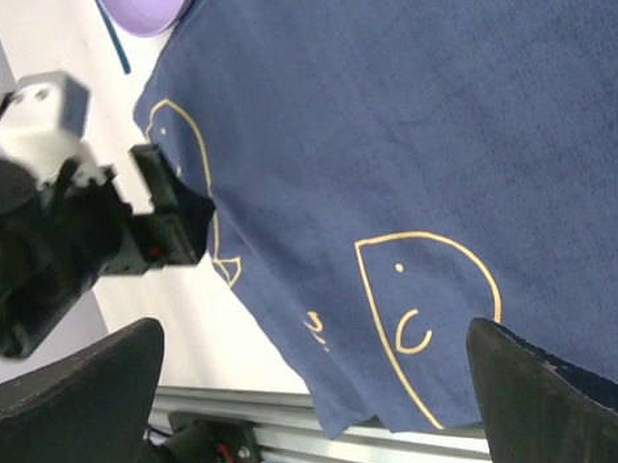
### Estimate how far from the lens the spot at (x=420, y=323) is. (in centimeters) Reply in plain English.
37.7 cm or so.

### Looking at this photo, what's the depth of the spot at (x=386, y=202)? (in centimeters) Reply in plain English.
It's roughly 37.2 cm from the lens.

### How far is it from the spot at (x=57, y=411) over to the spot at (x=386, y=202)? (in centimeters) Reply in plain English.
That's roughly 30.4 cm.

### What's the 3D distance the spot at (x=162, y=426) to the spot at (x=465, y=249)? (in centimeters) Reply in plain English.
That's roughly 62.7 cm.

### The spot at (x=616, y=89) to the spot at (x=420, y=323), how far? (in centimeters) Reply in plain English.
20.0 cm or so.

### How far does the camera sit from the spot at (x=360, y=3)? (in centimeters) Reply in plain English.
It's about 34.5 cm away.

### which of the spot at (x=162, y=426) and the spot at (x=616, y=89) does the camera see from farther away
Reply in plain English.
The spot at (x=162, y=426), I'd say.

